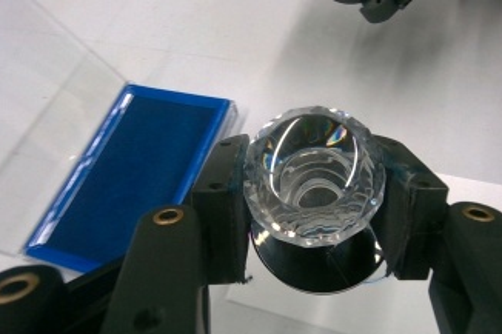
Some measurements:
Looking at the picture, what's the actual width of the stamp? ~3.8 centimeters.
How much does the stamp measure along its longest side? ~6.0 centimeters.
